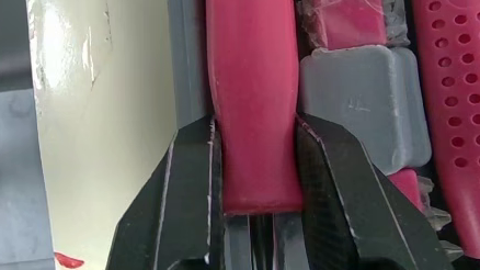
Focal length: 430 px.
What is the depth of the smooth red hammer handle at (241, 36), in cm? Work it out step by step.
Real span ≈ 2.0 cm
Opposite edges: (207, 38), (295, 35)
Span in the image = √((295 − 207)² + (38 − 35)²) = 88 px
Distance = focal length × real span ÷ span in the image = 430 × 2.0 ÷ 88 = 9.8 cm
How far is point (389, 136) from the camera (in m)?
0.098
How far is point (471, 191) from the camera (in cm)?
9.4
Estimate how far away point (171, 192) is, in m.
0.068
